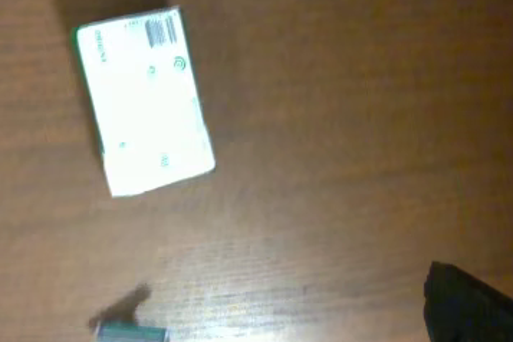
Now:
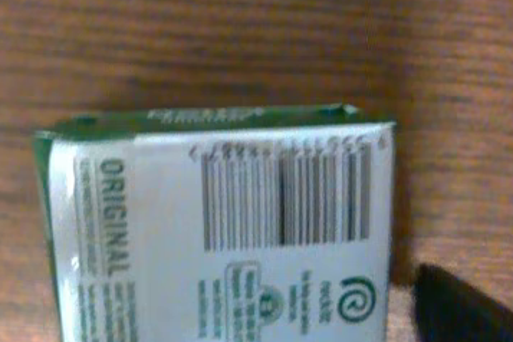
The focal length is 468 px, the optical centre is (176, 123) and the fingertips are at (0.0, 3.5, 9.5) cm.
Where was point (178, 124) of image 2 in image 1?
[115, 19]
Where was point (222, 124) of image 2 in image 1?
[128, 19]
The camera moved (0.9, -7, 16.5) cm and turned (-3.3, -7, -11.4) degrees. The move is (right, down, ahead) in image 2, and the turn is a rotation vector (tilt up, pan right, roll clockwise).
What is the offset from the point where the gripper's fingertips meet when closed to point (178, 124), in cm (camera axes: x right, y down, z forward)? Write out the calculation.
Match in image 1: (115, 19)
Lens distortion: small
Without the rotation = (115, 19) rotated by (3.3, 7, 11.4) degrees = (196, -13)
Parallax in y = -13 − 124 = -137 px
Pixels from centre = -13 − 123 = -136 px
Depth = (focal length × move down − pixels from centre × move ahead) / parallax = (468 × (-7) − (-136) × 16.5) / (-137) = (-3276 − (-2244)) / (-137) = -1032 / (-137) = 7.5 cm
Right of the camera = (x − centre x) × depth / focal length = (178 − 176) × 7.5 / 468 = 0.0 cm
Down from the camera = (y − centre y) × depth / focal length = (124 − 123) × 7.5 / 468 = 0.0 cm
From the fingertips = (right, down, depth) − fingertips = (0.0, 0.0, 7.5) − (0.0, 3.5, 9.5) = (0.0, -3.5, -2.0) cm
Between the fingers? no
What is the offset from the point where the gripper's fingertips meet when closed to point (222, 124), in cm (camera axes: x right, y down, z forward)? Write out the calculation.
Match in image 1: (128, 19)
Lens distortion: small
Without the rotation = (128, 19) rotated by (3.3, 7, 11.4) degrees = (209, -11)
Parallax in y = -11 − 124 = -135 px
Pixels from centre = -11 − 123 = -134 px
Depth = (focal length × move down − pixels from centre × move ahead) / parallax = (468 × (-7) − (-134) × 16.5) / (-135) = (-3276 − (-2211)) / (-135) = -1065 / (-135) = 7.9 cm
Right of the camera = (x − centre x) × depth / focal length = (222 − 176) × 7.9 / 468 = 0.8 cm
Down from the camera = (y − centre y) × depth / focal length = (124 − 123) × 7.9 / 468 = 0.0 cm
From the fingertips = (right, down, depth) − fingertips = (0.8, 0.0, 7.9) − (0.0, 3.5, 9.5) = (0.8, -3.5, -1.6) cm
Between the fingers? no
